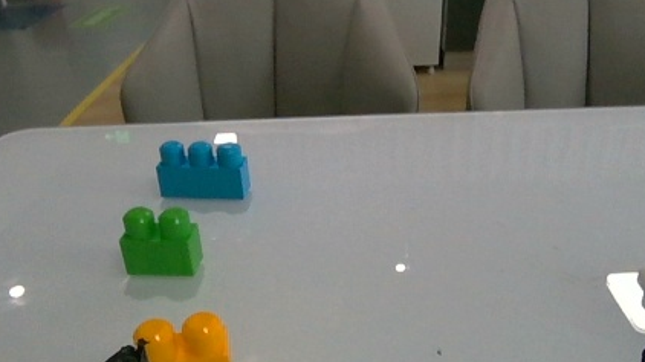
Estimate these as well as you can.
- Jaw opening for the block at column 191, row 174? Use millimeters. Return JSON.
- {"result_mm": 62}
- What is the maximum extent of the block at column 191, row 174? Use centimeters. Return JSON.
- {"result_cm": 10.1}
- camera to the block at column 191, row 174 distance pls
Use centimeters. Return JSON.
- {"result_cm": 66.6}
